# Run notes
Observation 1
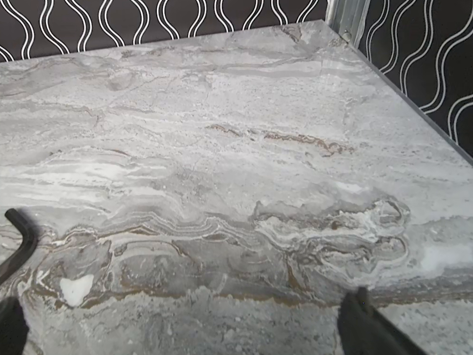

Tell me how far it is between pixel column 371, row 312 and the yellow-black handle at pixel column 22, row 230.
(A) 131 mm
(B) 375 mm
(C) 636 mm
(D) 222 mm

(D) 222 mm

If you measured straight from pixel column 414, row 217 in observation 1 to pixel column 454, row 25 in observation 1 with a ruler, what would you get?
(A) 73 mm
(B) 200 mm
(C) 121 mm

(B) 200 mm

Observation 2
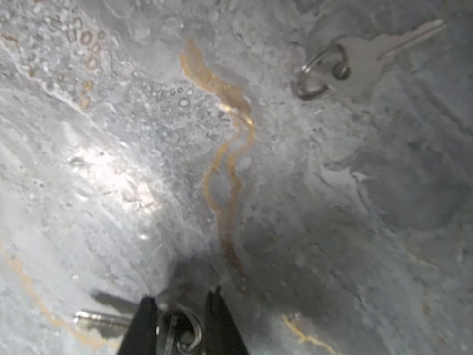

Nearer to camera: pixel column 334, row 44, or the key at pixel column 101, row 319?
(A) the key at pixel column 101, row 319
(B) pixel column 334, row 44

(B) pixel column 334, row 44

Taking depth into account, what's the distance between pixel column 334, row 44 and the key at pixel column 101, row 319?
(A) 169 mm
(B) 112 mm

(B) 112 mm

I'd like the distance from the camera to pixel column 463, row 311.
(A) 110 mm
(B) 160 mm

(A) 110 mm

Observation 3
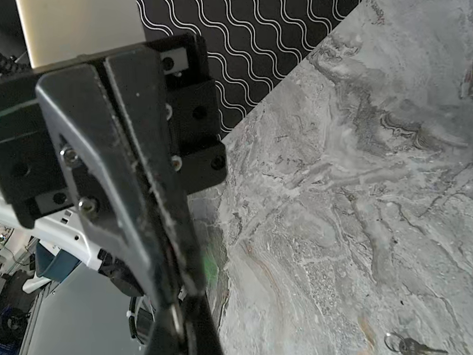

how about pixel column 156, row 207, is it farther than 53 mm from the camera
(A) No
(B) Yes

(B) Yes

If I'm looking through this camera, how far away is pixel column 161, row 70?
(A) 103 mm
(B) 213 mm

(A) 103 mm

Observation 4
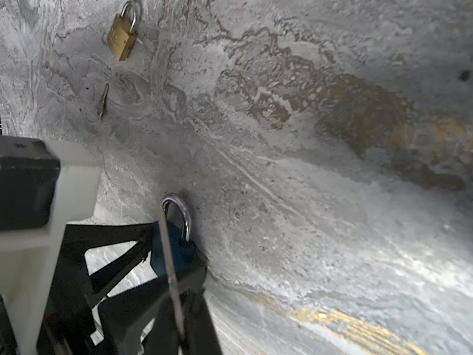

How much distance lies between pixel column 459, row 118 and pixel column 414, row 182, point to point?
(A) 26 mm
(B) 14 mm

(A) 26 mm

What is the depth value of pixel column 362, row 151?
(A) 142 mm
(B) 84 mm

(A) 142 mm

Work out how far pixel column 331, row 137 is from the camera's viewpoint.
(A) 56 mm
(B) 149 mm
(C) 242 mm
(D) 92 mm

(B) 149 mm

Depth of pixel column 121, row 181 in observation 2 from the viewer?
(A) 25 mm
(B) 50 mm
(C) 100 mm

(C) 100 mm

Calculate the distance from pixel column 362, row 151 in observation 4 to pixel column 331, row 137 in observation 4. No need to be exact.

14 mm.

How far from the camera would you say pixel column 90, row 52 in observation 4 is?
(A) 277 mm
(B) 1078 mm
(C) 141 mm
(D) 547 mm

(A) 277 mm

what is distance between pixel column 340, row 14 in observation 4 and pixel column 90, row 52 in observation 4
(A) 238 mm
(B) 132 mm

(A) 238 mm

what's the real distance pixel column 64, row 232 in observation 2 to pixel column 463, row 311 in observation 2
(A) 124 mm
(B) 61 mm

(A) 124 mm

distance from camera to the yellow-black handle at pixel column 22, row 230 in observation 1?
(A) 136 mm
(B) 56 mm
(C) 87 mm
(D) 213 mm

(D) 213 mm

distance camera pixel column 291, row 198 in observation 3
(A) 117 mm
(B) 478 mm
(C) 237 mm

(B) 478 mm

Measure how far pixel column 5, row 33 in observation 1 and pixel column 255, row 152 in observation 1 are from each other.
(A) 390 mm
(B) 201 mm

(A) 390 mm

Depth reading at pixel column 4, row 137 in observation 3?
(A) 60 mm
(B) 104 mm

(B) 104 mm

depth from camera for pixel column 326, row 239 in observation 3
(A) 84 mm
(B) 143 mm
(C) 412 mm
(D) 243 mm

(C) 412 mm

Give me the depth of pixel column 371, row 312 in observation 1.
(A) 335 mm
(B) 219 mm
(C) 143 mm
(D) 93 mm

(D) 93 mm

